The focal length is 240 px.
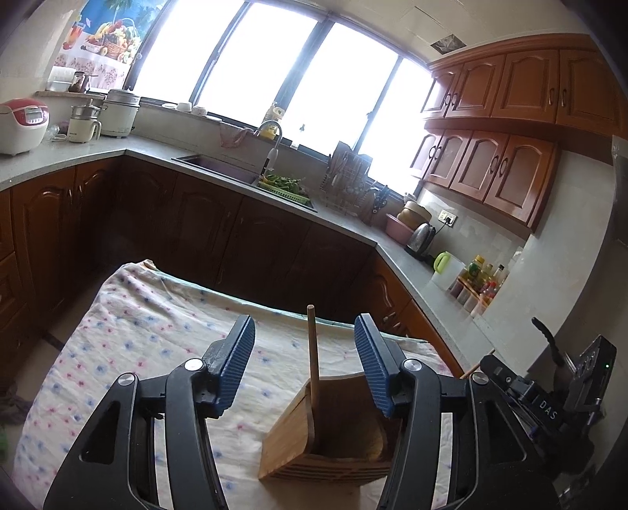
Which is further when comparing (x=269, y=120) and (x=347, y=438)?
(x=269, y=120)

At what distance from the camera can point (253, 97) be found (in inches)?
59.15

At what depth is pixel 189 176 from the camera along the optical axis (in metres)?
1.01

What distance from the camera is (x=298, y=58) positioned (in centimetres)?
137.5

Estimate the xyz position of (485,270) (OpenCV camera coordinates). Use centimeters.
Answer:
(97.2, 7.0, 101.9)

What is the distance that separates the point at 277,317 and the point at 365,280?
2.814 feet

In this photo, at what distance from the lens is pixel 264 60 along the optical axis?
137.2 cm

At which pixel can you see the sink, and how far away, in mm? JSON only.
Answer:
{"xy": [219, 164], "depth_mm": 1412}

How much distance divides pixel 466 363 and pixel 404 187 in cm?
168.8

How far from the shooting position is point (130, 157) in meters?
0.92

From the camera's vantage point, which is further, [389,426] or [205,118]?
[205,118]

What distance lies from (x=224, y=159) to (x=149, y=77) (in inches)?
43.92

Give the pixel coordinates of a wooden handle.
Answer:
(314, 352)

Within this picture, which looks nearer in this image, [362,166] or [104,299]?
[104,299]

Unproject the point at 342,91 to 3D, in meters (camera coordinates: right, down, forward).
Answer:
(0.312, -1.274, 1.532)

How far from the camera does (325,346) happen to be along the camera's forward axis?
1.458ft

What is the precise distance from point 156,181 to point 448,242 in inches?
69.78

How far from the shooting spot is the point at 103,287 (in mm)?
311

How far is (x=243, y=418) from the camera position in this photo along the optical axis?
0.25 metres

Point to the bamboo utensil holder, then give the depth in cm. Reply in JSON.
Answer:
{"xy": [334, 430], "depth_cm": 18.5}
